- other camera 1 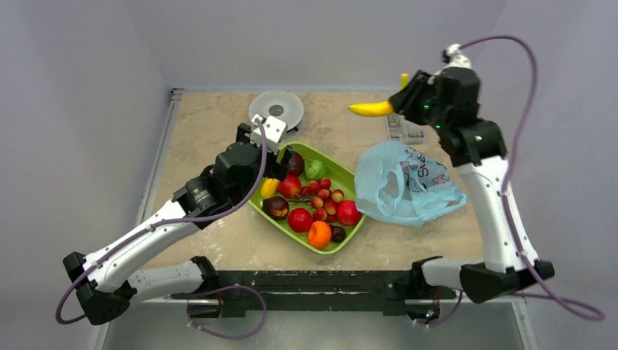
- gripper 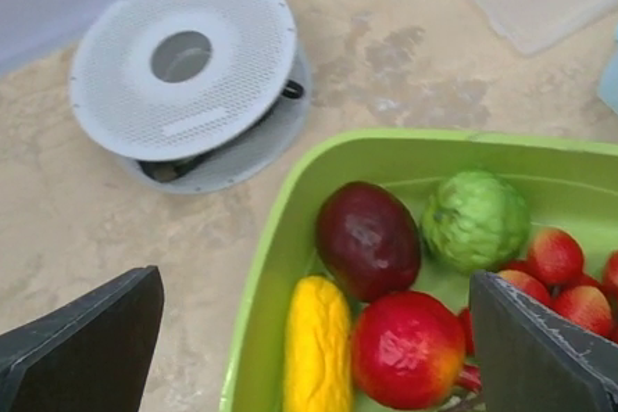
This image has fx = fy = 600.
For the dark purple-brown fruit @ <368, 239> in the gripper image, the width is seven centimetres.
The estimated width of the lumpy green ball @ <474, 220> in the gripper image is seven centimetres.
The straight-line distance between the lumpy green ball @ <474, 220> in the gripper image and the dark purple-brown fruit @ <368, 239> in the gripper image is seven centimetres.
